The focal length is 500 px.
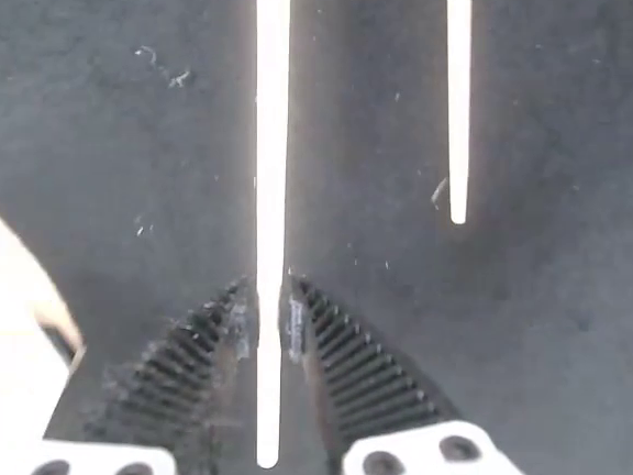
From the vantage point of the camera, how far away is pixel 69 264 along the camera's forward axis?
0.545ft

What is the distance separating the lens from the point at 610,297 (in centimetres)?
21.5

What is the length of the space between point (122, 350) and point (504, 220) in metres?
0.15

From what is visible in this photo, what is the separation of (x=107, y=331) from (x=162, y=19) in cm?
10.8

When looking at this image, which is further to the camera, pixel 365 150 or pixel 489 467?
pixel 365 150

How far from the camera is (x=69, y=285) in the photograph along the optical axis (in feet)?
0.56

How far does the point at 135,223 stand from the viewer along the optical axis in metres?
0.16

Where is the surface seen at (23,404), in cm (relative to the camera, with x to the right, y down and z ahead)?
(-11.0, 6.2, 18.8)

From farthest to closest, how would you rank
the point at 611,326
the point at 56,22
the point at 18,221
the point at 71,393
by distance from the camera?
1. the point at 611,326
2. the point at 71,393
3. the point at 18,221
4. the point at 56,22

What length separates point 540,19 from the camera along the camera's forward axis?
0.509 feet

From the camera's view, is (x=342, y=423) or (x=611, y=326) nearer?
(x=342, y=423)

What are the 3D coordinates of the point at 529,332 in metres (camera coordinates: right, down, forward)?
(0.091, 0.040, 0.217)

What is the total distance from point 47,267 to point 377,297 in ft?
0.38

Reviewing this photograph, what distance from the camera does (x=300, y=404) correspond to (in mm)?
204

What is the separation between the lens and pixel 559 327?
0.716 ft

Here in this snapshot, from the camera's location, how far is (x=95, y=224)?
0.16 m

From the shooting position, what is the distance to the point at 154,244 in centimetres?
16.8

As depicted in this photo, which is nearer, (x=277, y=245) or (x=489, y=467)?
(x=489, y=467)

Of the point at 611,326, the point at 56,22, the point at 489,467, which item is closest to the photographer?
the point at 489,467

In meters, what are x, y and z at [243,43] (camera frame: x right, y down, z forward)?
(-0.021, -0.057, 0.144)

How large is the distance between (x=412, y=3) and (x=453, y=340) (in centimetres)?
13.2

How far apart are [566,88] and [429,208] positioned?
6.0 centimetres

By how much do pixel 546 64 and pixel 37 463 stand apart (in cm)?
17.1
